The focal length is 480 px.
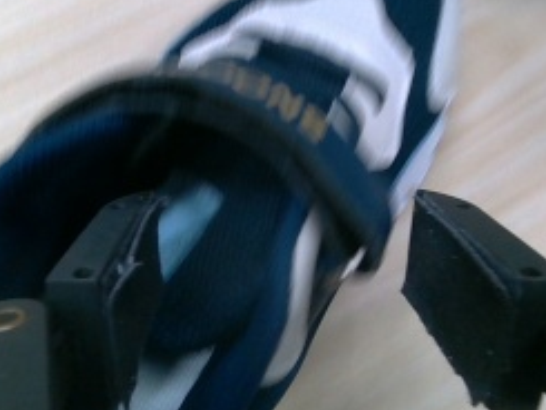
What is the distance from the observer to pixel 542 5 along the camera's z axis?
19.8 centimetres

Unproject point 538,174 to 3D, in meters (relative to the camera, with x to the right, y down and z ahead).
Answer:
(0.096, -0.011, 0.181)

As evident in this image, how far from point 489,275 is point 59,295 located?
65mm

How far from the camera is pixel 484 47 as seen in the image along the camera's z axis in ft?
0.632

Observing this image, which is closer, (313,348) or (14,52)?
(313,348)

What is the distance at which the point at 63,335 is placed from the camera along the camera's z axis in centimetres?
6.8

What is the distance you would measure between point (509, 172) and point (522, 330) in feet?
0.402

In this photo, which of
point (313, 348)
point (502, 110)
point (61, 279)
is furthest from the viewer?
point (502, 110)

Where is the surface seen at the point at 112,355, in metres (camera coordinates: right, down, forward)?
(-0.024, 0.022, 0.070)

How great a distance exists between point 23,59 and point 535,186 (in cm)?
20.3

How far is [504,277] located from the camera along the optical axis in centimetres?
7.4

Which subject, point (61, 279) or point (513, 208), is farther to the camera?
point (513, 208)

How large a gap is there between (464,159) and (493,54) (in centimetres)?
4.6

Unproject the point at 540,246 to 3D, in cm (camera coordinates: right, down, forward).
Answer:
(9.3, 1.4, 17.5)

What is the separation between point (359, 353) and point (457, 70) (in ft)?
0.370

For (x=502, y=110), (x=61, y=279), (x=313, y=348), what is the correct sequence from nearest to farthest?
(x=61, y=279), (x=313, y=348), (x=502, y=110)

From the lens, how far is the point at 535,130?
18.5 cm

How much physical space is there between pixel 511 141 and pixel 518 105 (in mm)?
15

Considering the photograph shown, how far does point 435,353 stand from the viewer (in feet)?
0.543

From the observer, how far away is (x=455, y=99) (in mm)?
187

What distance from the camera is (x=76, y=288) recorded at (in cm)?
6.7

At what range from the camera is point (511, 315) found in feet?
0.238

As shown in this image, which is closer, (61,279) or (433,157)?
(61,279)
